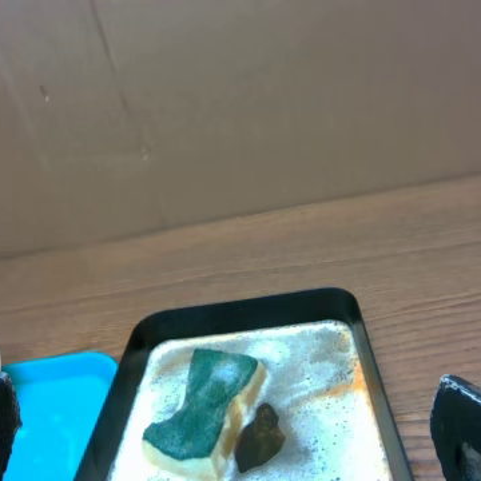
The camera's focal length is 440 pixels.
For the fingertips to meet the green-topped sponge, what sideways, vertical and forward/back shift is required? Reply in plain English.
0.8 in left, 6.0 in down and 4.6 in forward, relative to the hand.
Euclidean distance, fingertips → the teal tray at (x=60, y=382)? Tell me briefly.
Looks like 13.4 in.
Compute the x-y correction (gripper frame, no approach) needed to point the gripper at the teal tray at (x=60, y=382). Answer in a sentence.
To line the gripper up with the teal tray at (x=60, y=382) in its own frame, it should move 5.8 in left and 8.2 in down.
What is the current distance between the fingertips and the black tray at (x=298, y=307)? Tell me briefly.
11.0 in away.
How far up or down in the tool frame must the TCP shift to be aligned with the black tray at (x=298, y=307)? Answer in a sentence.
The up/down offset of the black tray at (x=298, y=307) from the tool axis, in the gripper's frame, is 5.3 in down.
